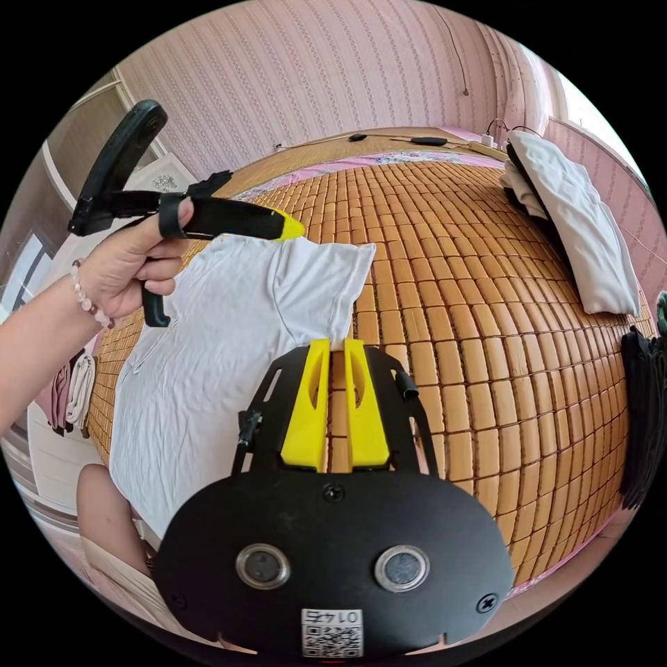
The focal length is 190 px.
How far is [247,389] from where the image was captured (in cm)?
19.6

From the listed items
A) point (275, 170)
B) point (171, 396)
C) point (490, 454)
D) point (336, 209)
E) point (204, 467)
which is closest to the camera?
point (490, 454)

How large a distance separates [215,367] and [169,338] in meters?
0.172

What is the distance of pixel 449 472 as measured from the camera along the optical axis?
0.384ft

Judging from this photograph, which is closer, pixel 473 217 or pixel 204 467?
pixel 204 467

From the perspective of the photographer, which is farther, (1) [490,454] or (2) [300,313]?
(2) [300,313]

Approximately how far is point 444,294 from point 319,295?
0.143 meters

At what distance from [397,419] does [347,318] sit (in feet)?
0.456

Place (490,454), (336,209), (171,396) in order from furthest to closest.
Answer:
(336,209)
(171,396)
(490,454)

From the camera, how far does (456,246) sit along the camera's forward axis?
0.712ft

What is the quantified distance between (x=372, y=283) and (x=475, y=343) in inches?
5.12

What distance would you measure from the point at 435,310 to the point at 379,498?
183 mm

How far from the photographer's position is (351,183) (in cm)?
37.5

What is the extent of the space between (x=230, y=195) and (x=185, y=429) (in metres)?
0.965

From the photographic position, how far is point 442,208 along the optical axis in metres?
0.261

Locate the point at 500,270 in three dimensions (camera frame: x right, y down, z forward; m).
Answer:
(0.209, -0.086, 0.182)

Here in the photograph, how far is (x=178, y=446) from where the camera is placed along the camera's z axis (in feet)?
0.601

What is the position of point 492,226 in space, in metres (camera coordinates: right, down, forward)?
(0.253, -0.179, 0.216)

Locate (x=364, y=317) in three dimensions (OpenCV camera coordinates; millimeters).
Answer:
(31, -22, 199)

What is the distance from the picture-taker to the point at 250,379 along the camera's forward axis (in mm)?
200

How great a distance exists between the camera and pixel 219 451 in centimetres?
17.0

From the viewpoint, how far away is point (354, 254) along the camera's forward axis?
24.3cm

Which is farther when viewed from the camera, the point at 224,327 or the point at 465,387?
the point at 224,327
